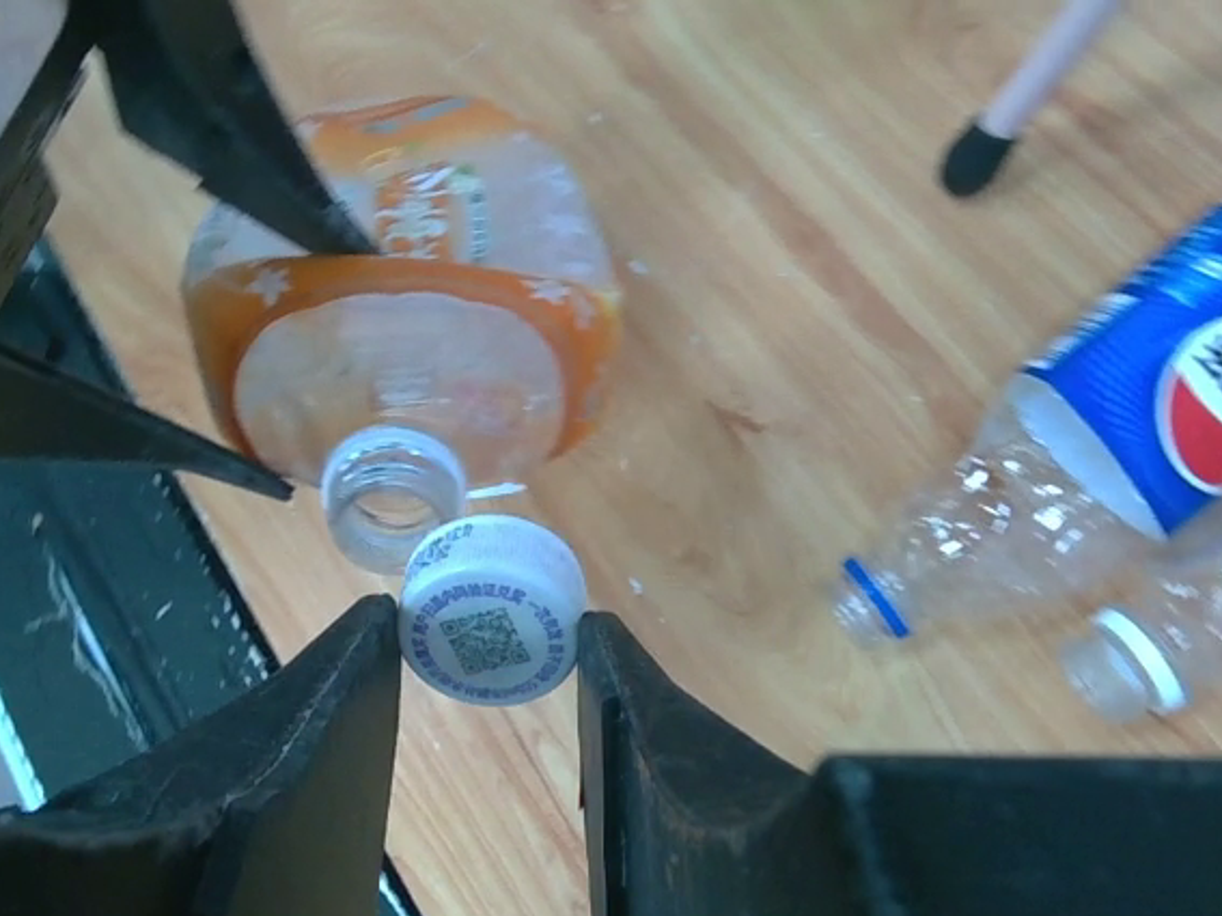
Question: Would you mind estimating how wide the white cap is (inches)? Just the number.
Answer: 1.1

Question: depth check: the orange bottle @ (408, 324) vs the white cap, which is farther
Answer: orange bottle

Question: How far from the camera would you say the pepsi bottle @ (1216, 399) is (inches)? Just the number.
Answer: 10.1

